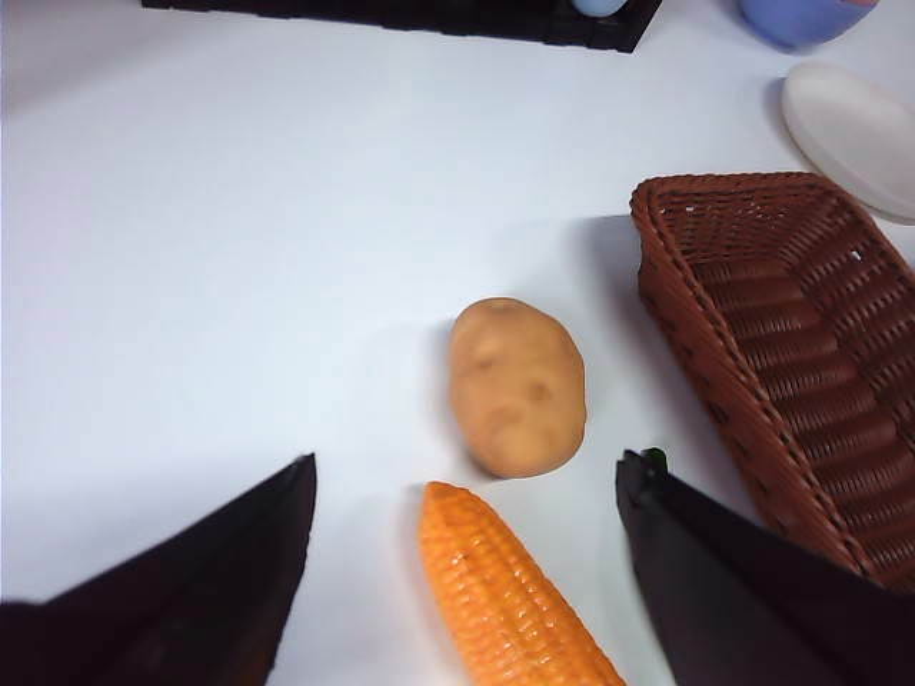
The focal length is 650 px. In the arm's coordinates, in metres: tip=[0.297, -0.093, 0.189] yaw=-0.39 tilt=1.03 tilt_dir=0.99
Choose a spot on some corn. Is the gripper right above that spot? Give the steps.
Corn: at (508, 602)
Going straight down, the gripper lands at: (343, 651)
Gap right in the picture ≈ 0.050 m
Gap up in the picture ≈ 0.009 m
Picture right, in the arm's axes = (cos(yaw), sin(yaw)) = (cos(-0.39), sin(-0.39)) = (0.925, -0.380)
Picture up, in the arm's axes = (-sin(yaw), cos(yaw)) = (0.380, 0.925)
Move = gap right × picture right + gap up × picture up = 0.050 × (0.925, -0.380) + 0.009 × (0.380, 0.925) = (0.050, -0.011) m
New position = tip + move = (0.297, -0.093) + (0.050, -0.011) = (0.347, -0.104) m
Length of the move = √(0.050² + (-0.011)²) = 0.051 m
Lined up (within 0.02 m)? 0.051 ≥ 0.02, so no
